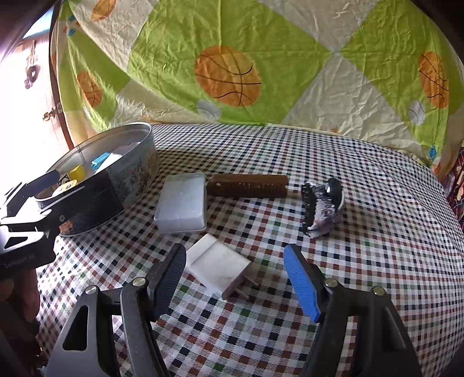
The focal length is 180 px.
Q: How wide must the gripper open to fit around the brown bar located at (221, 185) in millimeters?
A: 27 mm
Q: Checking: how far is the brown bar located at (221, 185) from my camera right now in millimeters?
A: 209 mm
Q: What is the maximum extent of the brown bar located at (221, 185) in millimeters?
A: 94 mm
